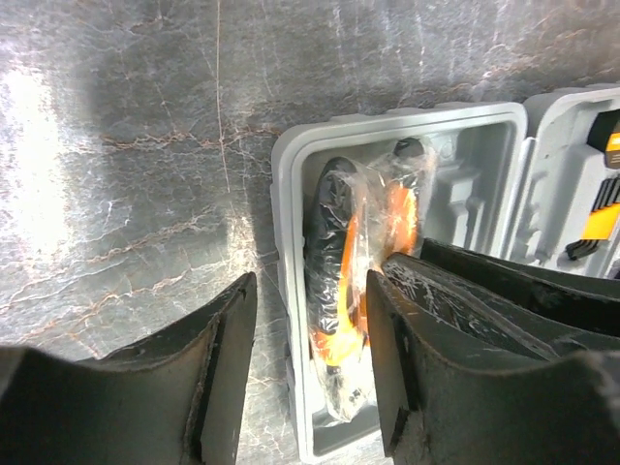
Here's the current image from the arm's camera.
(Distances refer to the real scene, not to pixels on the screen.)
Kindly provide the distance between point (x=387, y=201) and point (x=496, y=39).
Roughly 9 cm.
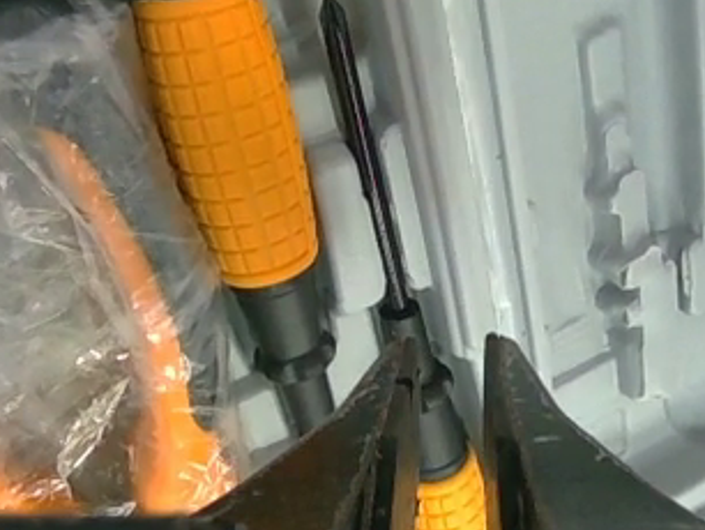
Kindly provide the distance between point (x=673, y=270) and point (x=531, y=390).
Roughly 11 cm.
